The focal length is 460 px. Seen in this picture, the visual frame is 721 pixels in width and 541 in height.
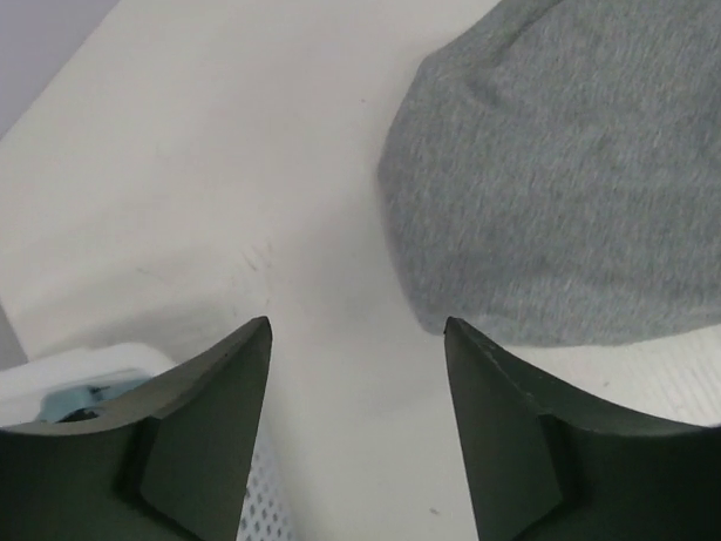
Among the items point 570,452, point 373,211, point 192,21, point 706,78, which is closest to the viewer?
point 570,452

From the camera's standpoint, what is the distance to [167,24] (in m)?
0.335

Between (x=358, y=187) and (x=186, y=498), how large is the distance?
0.235 meters

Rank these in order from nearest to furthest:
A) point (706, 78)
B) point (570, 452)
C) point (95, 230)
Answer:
point (570, 452), point (706, 78), point (95, 230)

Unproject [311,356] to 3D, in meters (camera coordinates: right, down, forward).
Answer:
(-0.034, 0.059, 0.318)

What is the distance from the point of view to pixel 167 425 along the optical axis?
0.240ft

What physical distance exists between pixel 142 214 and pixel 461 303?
0.256m

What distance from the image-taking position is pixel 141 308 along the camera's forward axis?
1.222 feet

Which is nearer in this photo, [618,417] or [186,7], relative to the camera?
[618,417]

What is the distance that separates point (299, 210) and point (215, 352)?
20.9 cm

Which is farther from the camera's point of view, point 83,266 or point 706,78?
point 83,266

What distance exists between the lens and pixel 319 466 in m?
0.324

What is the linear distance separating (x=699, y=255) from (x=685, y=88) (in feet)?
0.271

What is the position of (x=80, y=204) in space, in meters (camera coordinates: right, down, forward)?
(-0.237, -0.055, 0.386)

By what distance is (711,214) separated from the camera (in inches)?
8.89

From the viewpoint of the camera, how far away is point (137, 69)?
0.349 m

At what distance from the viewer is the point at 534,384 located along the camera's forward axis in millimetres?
89

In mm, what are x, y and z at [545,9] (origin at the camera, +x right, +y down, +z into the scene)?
(99, -139, 245)

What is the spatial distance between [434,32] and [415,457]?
261 millimetres

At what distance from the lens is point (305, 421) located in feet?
1.067

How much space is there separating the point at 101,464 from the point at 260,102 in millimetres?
295

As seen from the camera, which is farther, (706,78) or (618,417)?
(706,78)

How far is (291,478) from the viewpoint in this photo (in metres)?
0.333
